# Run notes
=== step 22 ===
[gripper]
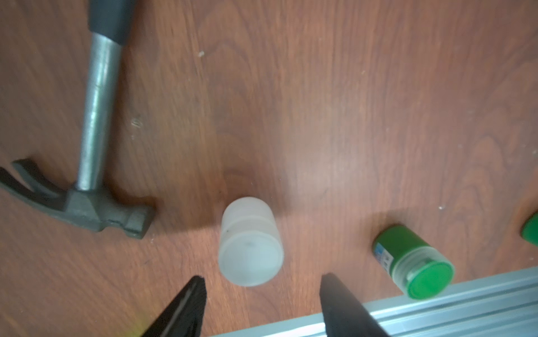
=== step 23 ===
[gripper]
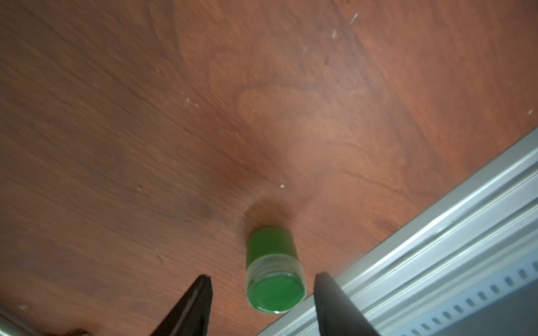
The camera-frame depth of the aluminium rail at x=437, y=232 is 0.14 m.
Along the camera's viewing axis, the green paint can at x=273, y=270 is 0.10 m out.
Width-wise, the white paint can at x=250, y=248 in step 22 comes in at 0.03 m.
